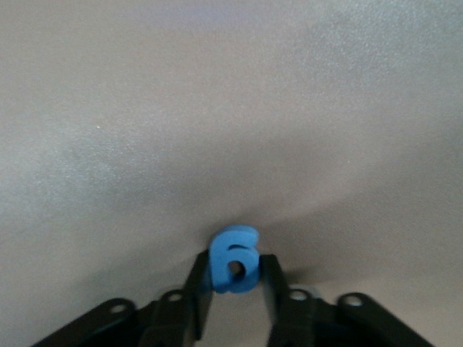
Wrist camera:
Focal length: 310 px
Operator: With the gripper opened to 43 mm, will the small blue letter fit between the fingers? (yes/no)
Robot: yes
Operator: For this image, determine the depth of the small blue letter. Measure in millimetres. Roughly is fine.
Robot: 147 mm
